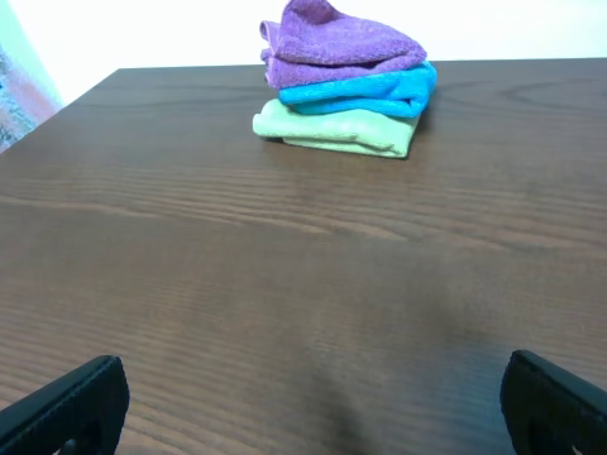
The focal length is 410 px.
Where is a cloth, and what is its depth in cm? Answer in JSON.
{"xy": [355, 132], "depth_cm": 38.4}
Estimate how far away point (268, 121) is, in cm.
42.0
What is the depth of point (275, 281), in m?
0.303
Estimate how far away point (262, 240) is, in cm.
33.6
